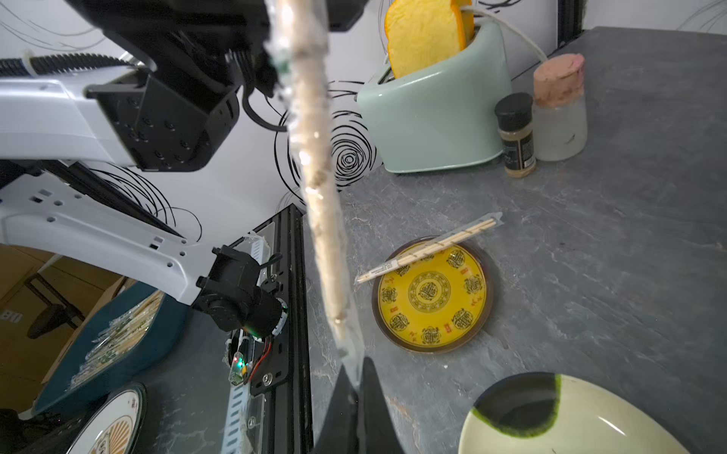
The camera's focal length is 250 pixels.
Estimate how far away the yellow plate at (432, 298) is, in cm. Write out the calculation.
True size ≈ 14.1 cm
Opposite edges: (380, 327), (490, 281)
Apparent size = sqrt((490 - 380)^2 + (327 - 281)^2) = 119 px
Distance from the camera = focal length * true size / apparent size = 250 * 14.1 / 119 = 29.6 cm
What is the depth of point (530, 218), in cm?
32.6
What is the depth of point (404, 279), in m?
0.358
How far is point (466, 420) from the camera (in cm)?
22.3
